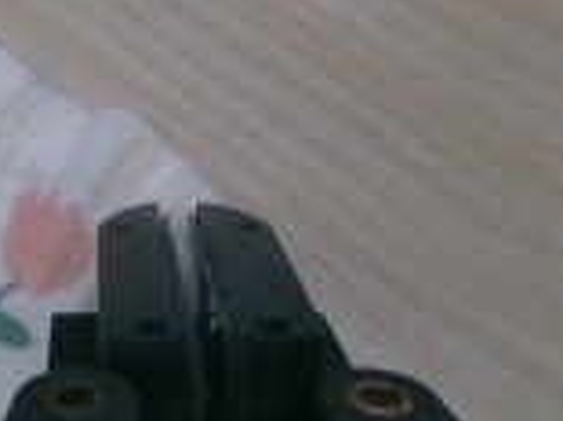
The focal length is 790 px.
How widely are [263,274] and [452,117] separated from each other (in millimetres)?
58

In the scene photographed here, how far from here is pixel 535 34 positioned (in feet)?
0.461

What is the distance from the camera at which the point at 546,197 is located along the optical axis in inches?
4.96

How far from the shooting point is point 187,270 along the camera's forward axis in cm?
9.3

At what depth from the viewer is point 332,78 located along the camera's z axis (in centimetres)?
13.4

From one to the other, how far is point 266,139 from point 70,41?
0.129ft

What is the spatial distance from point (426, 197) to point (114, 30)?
0.059 meters

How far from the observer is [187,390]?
7.6 centimetres

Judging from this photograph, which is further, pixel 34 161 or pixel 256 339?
pixel 34 161

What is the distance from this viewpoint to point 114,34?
13.6cm

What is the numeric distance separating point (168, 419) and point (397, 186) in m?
0.062

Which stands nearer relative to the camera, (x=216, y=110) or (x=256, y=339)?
(x=256, y=339)

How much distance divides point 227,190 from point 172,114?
17 mm

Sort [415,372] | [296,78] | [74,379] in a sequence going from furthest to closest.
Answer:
1. [296,78]
2. [415,372]
3. [74,379]

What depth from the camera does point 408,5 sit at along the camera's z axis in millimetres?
142

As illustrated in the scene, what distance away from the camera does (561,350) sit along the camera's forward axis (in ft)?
0.377

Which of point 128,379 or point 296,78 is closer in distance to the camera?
point 128,379

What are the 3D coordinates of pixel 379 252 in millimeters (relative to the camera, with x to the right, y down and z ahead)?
(13, 6, 120)

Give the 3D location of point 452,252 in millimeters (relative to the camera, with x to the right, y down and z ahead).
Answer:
(23, 6, 121)

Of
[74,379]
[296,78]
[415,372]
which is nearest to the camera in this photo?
[74,379]

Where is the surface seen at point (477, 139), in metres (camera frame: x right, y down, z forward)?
(0.029, -0.011, 0.130)

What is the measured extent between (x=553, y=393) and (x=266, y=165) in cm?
5.0

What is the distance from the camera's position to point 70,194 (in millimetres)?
121
